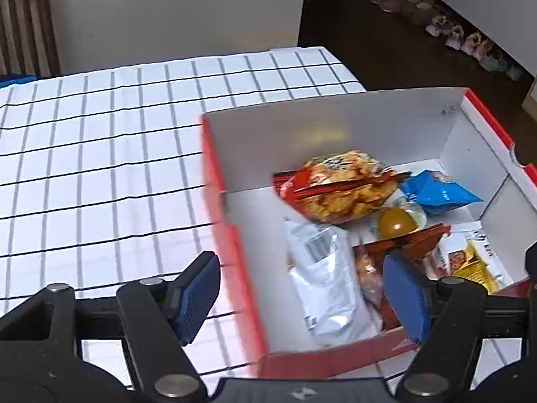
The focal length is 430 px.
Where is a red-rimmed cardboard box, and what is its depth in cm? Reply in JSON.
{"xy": [234, 235], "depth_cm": 26.9}
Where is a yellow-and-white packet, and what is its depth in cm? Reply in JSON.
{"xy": [475, 257], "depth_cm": 33.6}
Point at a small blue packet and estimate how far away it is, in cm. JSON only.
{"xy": [444, 190], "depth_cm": 39.8}
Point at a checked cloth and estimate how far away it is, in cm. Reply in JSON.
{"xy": [40, 166], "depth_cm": 41.0}
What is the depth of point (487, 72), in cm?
214.5
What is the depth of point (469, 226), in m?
0.406
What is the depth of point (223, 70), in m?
0.570
